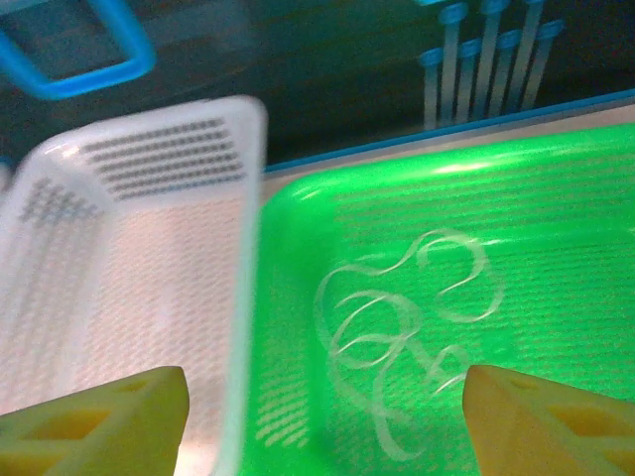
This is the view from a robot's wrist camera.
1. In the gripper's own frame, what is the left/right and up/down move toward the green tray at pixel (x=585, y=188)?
right: 213 millimeters, then down: 27 millimeters
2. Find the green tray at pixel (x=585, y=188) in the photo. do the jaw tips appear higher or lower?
lower
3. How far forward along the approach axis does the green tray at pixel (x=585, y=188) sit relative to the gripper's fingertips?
~231 millimeters
